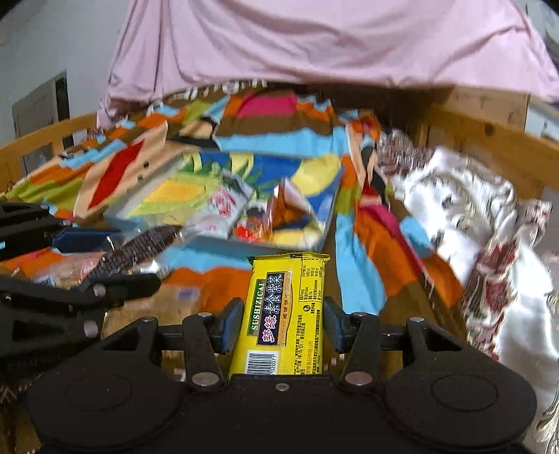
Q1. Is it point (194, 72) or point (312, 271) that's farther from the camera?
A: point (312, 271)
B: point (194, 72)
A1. B

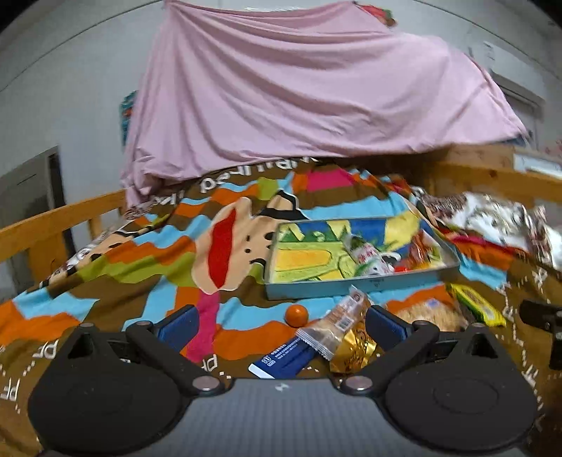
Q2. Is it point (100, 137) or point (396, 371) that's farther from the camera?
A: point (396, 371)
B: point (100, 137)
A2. B

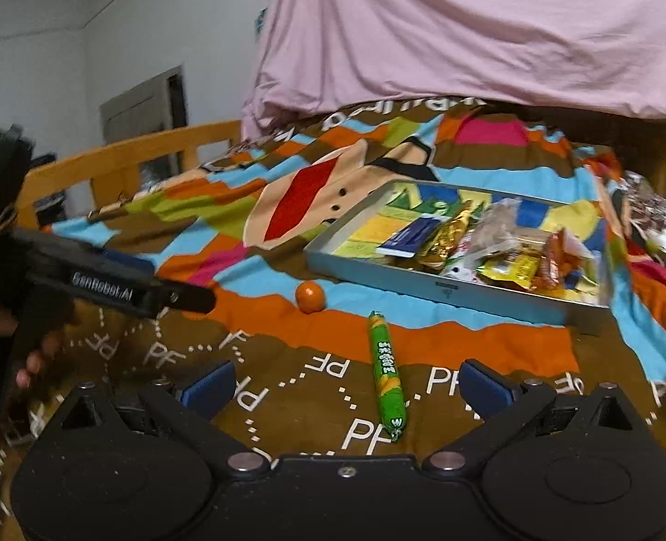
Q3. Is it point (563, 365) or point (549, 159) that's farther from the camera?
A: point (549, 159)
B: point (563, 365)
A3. A

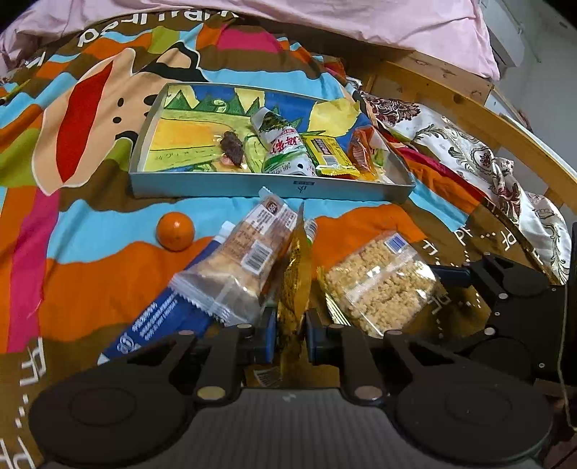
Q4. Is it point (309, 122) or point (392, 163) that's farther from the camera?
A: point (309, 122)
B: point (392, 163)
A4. A

